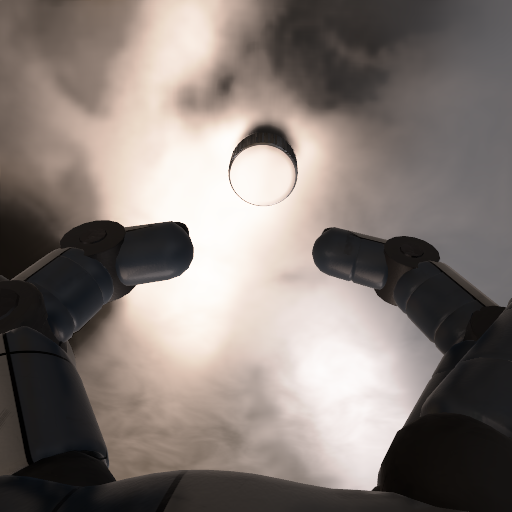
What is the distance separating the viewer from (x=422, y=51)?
0.15 m

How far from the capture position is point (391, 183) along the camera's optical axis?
187 mm

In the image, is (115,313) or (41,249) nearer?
(41,249)

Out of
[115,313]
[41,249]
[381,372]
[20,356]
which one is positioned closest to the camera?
[20,356]

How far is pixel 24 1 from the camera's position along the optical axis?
0.476ft

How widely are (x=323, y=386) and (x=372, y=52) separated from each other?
253mm

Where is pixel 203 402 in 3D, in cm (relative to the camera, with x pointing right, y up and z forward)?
(-4.9, -13.7, 33.2)

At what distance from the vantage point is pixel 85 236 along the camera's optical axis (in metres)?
0.11

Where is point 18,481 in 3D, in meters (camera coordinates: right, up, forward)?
(-0.029, -0.027, 0.043)

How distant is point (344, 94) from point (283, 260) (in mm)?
100

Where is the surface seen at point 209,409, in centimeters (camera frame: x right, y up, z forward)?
(-4.4, -14.6, 34.0)

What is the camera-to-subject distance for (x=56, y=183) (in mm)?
196

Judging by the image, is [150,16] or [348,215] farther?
[348,215]

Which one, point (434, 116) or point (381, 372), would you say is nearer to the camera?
point (434, 116)

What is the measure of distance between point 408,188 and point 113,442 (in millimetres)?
396

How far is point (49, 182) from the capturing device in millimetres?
196

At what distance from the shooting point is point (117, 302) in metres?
0.25

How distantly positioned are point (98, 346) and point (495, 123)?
11.76 inches

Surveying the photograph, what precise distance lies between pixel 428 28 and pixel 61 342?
0.576 feet

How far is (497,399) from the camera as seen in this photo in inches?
1.72

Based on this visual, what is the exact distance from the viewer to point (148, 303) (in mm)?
252

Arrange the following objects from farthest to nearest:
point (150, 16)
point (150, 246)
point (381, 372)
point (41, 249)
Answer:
point (381, 372), point (41, 249), point (150, 16), point (150, 246)

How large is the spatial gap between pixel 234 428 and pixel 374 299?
0.21 meters
